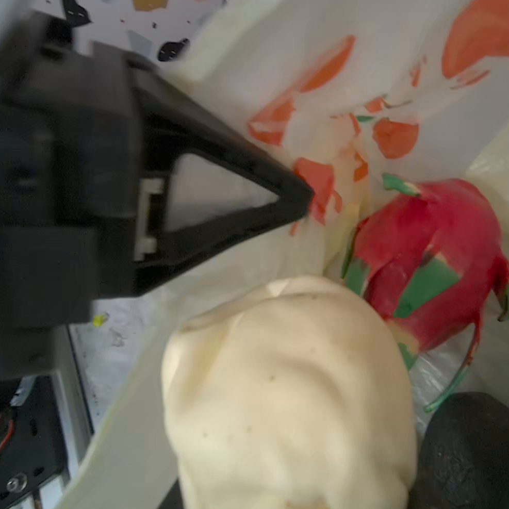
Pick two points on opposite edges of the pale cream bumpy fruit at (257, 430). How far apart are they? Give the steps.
Real span: about 5.0 cm
Edge pixels: (167, 437), (415, 419)
Span in pixels = sqrt((415 - 167)^2 + (437 - 419)^2) = 249 px
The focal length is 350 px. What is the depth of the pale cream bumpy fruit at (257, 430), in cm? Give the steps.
Depth = focal length * real span / span in pixels = 350 * 5.0 / 249 = 7.0 cm
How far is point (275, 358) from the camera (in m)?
0.07
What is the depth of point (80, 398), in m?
0.32
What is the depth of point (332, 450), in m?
0.06
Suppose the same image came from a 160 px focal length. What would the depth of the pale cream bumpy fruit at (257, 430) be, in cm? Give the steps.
Depth = focal length * real span / span in pixels = 160 * 5.0 / 249 = 3.2 cm
